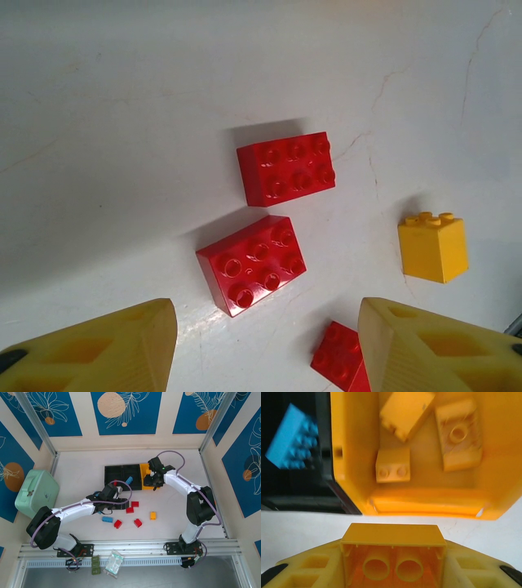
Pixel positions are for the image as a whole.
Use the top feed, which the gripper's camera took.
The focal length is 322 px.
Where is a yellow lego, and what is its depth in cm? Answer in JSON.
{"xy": [432, 245], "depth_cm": 21.7}
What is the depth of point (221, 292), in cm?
14.7
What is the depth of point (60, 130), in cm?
13.1
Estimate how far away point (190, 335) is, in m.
0.159
